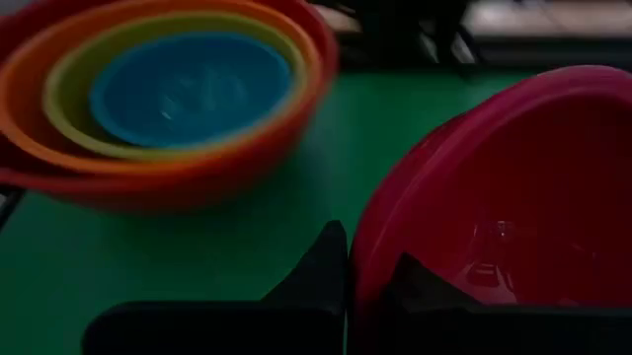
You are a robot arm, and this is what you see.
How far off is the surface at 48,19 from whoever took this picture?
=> The camera is 25.5 cm from the surface at 48,19.
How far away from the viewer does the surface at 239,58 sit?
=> Depth: 26.7 cm.
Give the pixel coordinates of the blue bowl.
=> 188,88
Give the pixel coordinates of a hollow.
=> 553,207
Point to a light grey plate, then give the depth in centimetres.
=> I can't see the light grey plate here.
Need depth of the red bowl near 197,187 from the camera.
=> I'd say 18.3 cm.
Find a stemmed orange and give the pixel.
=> This image doesn't seem to have a stemmed orange in it.
